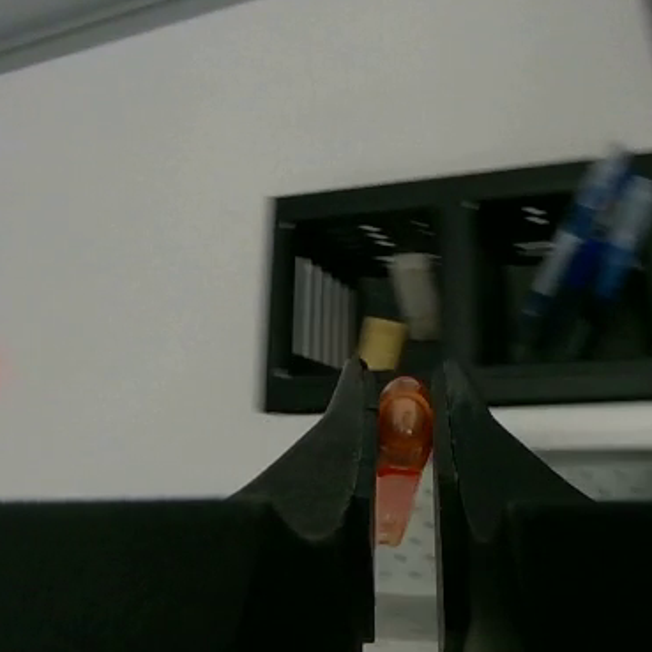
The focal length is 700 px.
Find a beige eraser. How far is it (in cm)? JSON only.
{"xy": [382, 336], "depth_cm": 40.9}
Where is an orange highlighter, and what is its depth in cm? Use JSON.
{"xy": [405, 417], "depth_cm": 12.8}
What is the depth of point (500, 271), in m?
0.395
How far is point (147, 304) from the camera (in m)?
0.505
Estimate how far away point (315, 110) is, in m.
0.514
